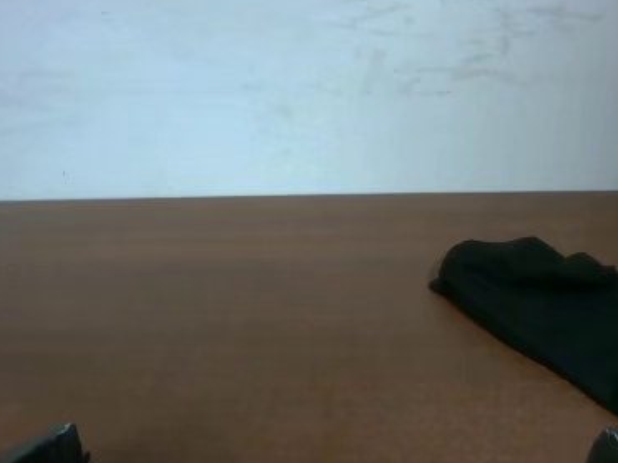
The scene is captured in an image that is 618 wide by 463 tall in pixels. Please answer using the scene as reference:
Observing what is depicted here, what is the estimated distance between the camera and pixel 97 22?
572 mm

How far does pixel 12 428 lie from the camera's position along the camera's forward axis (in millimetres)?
334

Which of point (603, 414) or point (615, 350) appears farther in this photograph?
point (615, 350)

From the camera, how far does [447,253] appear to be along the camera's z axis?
18.31 inches

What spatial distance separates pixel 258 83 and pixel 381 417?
1.284ft

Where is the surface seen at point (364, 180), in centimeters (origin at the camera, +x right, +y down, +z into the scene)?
(6.5, -5.9, 62.7)

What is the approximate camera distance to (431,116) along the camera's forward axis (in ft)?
1.930

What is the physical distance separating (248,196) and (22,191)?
0.274 metres

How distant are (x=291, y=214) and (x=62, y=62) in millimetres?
292

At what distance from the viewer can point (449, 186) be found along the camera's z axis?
0.624 m

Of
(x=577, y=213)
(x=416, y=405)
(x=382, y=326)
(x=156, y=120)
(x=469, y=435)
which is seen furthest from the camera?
(x=156, y=120)

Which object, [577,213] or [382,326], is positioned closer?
[382,326]

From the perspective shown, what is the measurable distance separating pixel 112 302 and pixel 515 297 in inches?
12.89

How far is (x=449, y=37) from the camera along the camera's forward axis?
1.809ft

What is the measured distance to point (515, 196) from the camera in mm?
603

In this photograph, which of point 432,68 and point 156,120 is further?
point 156,120

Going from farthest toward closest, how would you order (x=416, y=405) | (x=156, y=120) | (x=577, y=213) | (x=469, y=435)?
1. (x=156, y=120)
2. (x=577, y=213)
3. (x=416, y=405)
4. (x=469, y=435)

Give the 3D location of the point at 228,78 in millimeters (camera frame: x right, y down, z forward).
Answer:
(-85, -162, 587)

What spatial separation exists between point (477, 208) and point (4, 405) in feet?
1.531

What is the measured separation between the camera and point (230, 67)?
22.90 inches

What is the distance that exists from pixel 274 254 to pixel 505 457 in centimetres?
28.6

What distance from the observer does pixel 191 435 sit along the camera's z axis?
1.049 ft

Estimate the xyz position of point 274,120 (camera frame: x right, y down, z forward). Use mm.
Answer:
(-37, -122, 603)
